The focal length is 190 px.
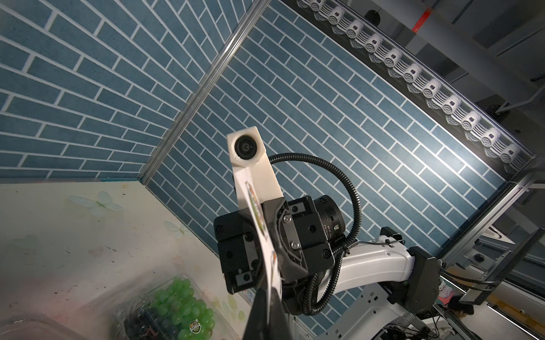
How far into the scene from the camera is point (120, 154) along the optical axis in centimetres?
61.1

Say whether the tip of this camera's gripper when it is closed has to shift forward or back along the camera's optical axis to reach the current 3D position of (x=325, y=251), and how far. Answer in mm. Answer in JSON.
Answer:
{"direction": "forward", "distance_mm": 77}

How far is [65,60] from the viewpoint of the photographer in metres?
0.36

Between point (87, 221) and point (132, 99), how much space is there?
1.017 ft

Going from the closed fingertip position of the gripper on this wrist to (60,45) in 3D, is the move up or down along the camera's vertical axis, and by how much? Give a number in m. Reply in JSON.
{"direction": "up", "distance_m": 0.283}

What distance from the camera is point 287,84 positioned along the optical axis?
0.66 metres

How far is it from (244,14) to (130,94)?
1.441ft

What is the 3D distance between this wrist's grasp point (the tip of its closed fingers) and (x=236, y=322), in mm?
530

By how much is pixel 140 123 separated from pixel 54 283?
1.408 feet

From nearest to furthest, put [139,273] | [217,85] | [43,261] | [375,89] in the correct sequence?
[43,261] → [139,273] → [375,89] → [217,85]

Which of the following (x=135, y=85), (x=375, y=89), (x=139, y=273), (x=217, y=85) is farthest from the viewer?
(x=217, y=85)

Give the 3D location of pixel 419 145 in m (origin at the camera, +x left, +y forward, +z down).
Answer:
(-0.488, 0.608, -0.110)

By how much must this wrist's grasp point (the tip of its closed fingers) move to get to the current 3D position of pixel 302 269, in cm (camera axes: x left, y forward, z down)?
(-2.9, 5.9, 1.6)

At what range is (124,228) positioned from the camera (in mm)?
503

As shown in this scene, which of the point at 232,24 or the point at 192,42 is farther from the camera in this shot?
the point at 232,24

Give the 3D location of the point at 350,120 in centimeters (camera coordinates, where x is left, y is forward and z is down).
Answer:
(-28.1, 63.3, -19.0)

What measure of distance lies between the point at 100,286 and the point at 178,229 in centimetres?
28.9

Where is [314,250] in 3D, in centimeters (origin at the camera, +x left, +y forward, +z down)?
(-4.2, 16.8, 5.6)

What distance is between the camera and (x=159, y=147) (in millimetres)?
725

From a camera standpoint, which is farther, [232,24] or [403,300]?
[232,24]

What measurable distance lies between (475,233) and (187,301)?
82.5cm

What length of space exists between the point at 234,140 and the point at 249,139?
0.041 ft

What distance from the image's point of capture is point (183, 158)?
736mm

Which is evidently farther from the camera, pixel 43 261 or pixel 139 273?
pixel 139 273

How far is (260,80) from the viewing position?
0.67m

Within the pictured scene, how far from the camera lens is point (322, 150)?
65.5 cm

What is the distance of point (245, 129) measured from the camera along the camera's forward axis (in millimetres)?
166
